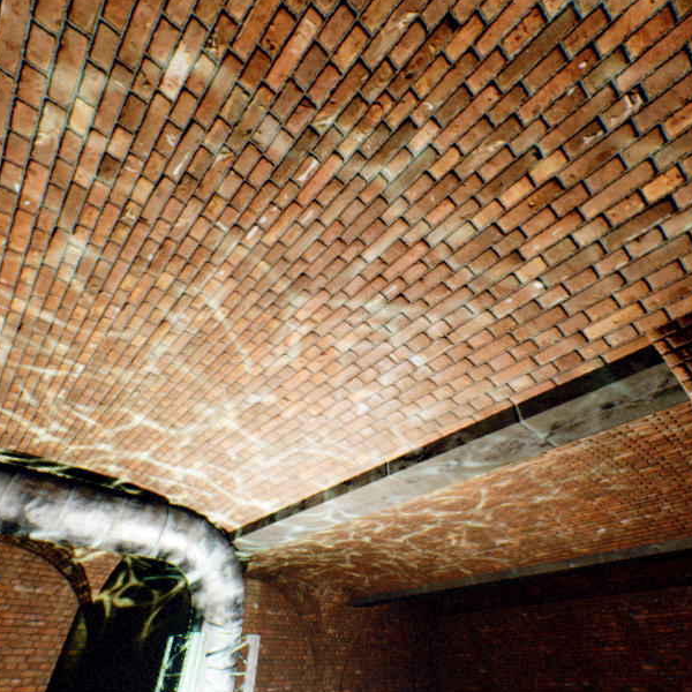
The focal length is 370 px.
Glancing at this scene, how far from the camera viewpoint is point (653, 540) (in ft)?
17.5

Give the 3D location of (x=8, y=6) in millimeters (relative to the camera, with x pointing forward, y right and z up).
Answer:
(1319, -1155, 1164)

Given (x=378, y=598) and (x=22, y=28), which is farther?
(x=378, y=598)

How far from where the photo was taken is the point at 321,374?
275 centimetres

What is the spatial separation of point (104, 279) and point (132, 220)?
0.50 meters

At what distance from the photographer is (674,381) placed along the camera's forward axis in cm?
218

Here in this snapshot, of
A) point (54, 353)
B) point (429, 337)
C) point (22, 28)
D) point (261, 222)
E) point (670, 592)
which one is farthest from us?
point (670, 592)

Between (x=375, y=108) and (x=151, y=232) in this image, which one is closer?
(x=375, y=108)

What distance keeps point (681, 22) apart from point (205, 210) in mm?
2055

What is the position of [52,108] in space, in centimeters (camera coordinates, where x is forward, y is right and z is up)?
(156, -120, 97)

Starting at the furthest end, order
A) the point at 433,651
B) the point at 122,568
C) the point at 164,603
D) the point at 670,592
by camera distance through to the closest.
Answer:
the point at 433,651 > the point at 670,592 > the point at 164,603 > the point at 122,568

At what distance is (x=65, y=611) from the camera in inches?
256

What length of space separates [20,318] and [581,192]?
11.0ft

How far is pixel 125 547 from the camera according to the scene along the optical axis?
13.2 ft

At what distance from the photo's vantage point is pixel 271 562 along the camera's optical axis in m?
7.41

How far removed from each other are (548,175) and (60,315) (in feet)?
9.68

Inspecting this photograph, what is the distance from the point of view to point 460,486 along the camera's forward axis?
14.1ft

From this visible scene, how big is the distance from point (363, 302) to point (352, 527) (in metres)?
4.53

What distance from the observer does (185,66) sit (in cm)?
148

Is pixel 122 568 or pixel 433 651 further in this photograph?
pixel 433 651

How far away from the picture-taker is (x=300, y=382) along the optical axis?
2.84m

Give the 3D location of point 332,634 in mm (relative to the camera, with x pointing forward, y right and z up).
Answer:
(8908, -318, -7108)

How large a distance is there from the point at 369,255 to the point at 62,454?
13.2 feet
